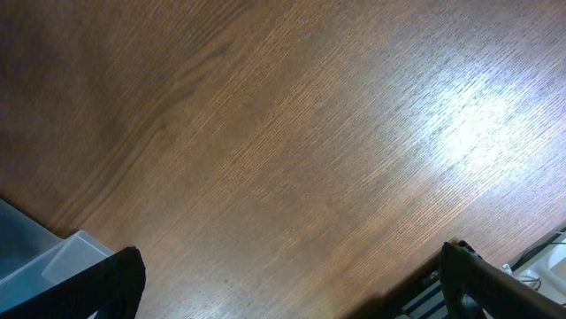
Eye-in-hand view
Q: What is the range offset of pixel (249, 186) behind pixel (106, 291) in meters? Just the number.
A: 0.223
Q: In this picture, how far from the camera is pixel (82, 234) in meters? Just the number.
A: 0.316
Q: Quick check: how far is pixel (249, 186) from pixel (230, 112) in meters? Just the number.
A: 0.079
